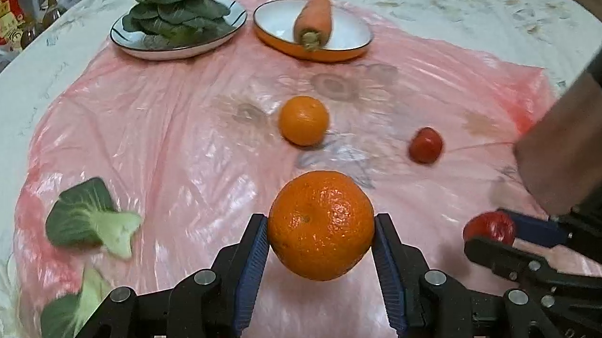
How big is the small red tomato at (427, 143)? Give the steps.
Physical span ≈ 3.6 cm
Edges: (415, 163), (436, 131)
Apparent span = √((436 - 415)² + (163 - 131)²) = 38 px
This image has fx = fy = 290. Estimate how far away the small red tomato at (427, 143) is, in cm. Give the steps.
Distance = focal length · physical span / apparent span = 290 · 3.6 / 38 = 27.5 cm
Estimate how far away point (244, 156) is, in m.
0.226
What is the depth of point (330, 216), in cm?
10.3
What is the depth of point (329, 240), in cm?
9.9
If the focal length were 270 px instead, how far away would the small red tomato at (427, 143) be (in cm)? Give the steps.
Distance = focal length · physical span / apparent span = 270 · 3.6 / 38 = 25.6 cm
